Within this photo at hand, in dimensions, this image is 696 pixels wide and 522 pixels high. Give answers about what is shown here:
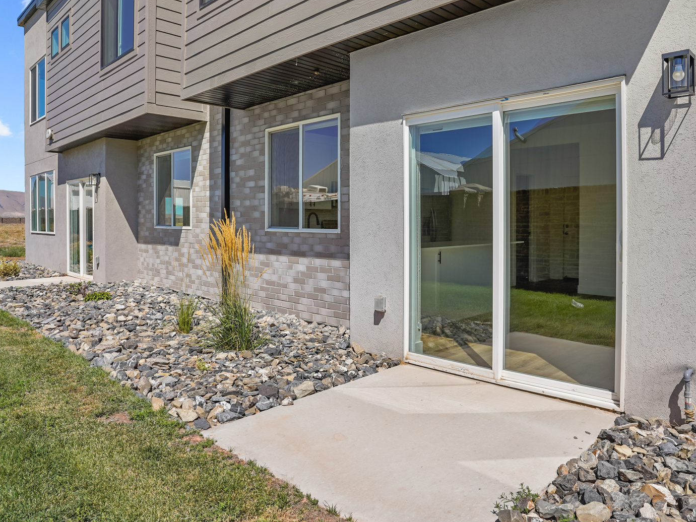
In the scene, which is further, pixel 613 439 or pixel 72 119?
pixel 72 119

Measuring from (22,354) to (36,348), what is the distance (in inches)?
9.7

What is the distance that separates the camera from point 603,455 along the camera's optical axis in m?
2.69

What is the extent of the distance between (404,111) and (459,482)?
315cm

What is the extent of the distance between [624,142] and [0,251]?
2073 centimetres

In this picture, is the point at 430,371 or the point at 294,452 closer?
the point at 294,452

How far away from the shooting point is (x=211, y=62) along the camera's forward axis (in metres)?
6.32

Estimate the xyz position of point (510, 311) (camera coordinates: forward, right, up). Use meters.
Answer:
(3.96, 1.32, -0.40)

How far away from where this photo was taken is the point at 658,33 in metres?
2.85

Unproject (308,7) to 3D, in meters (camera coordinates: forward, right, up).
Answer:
(4.92, -0.38, 2.52)

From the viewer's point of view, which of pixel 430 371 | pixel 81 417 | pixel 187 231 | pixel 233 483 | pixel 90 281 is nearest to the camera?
pixel 233 483

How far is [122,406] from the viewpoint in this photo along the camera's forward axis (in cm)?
396

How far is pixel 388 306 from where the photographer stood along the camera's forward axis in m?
4.81

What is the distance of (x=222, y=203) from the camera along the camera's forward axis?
8007 mm

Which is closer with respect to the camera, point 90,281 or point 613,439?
point 613,439

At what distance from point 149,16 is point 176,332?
15.8 feet

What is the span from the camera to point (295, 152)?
6758 millimetres

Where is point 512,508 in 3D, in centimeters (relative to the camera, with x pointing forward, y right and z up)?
(233, 77, -115)

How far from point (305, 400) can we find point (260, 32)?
3930 mm

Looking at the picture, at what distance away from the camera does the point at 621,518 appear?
211 cm

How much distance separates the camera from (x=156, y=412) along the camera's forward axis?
3811 mm

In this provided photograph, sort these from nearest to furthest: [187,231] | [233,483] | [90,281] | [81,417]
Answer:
[233,483] < [81,417] < [187,231] < [90,281]

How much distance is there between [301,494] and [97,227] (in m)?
9.49
